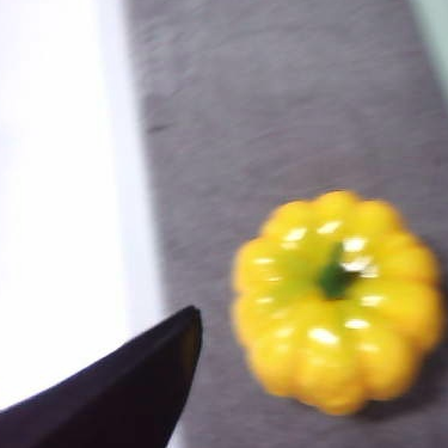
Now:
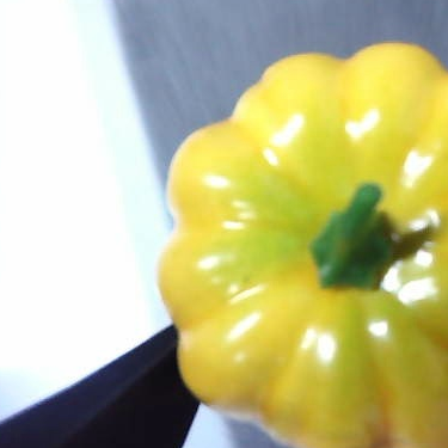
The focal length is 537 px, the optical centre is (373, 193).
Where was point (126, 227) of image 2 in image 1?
[119, 255]
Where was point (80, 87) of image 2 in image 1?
[101, 144]
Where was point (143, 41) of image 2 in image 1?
[159, 118]
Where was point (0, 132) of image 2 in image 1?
[25, 168]
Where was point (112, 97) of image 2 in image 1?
[126, 155]
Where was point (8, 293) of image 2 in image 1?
[6, 297]
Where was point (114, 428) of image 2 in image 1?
on the gripper
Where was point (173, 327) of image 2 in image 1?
on the gripper
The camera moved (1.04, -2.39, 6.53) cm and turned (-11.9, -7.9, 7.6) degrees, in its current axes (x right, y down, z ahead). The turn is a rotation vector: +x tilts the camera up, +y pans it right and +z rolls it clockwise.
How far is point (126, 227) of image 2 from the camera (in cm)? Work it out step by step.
Match in image 1: (119, 255)
Lens distortion: small
Corrected for the turn = (119, 255) rotated by (11.9, 7.9, -7.6) degrees = (209, 169)
Shift in x = 209 - 126 = 83 px
Pixels from centre = 209 - 373 = -164 px
Depth = (focal length * move right - pixels from centre * move ahead) / shift = (537 * 1.04 - (-164) * 6.53) / 83 = (558.48 - (-1070.92)) / 83 = 1629.4 / 83 = 19.6 cm
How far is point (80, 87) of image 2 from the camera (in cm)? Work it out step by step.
Match in image 1: (101, 144)
Lens distortion: small
Corrected for the turn = (101, 144) rotated by (11.9, 7.9, -7.6) degrees = (170, 66)
Shift in x = 170 - 80 = 90 px
Pixels from centre = 170 - 373 = -203 px
Depth = (focal length * move right - pixels from centre * move ahead) / shift = (537 * 1.04 - (-203) * 6.53) / 90 = (558.48 - (-1325.59)) / 90 = 1884.07 / 90 = 20.9 cm
